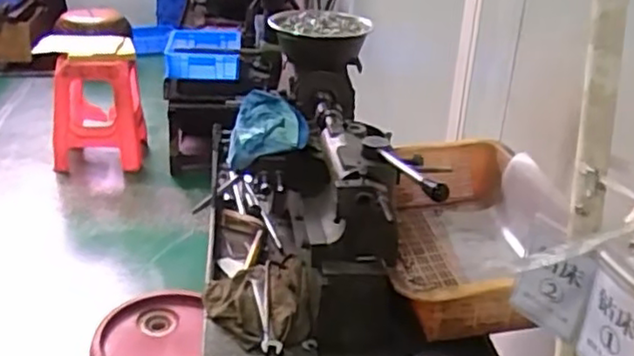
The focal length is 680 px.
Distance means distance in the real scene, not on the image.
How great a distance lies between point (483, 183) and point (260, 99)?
0.427 m

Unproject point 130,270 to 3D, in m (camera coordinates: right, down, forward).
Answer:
(-0.677, 0.335, 2.440)

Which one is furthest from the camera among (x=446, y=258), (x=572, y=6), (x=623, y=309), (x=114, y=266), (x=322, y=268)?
(x=114, y=266)

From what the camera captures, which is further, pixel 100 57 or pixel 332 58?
pixel 100 57

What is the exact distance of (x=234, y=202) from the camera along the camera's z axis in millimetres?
1237

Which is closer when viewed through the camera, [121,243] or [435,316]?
[435,316]

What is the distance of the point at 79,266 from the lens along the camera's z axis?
2.670 m

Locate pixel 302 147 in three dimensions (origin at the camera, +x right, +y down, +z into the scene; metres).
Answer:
(-0.023, -0.046, 1.026)

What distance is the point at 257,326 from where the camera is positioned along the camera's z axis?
34.36 inches

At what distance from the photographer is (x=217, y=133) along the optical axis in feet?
3.438

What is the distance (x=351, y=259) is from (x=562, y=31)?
93.8cm

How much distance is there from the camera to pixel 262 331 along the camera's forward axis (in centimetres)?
86.5

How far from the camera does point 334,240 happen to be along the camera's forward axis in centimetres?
87.8

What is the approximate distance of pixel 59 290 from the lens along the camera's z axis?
268.7 cm

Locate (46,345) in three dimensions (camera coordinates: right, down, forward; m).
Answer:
(-1.077, 0.663, 2.677)

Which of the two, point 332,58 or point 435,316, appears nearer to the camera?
point 435,316

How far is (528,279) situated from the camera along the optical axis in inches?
25.36

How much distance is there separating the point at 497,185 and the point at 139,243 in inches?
70.78

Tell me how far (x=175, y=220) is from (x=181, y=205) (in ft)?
0.542

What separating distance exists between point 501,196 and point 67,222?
203.5 cm

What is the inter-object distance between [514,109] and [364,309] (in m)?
0.983

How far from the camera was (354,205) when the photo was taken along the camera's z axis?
814 mm

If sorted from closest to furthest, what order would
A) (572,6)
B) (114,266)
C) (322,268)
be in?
(322,268)
(572,6)
(114,266)
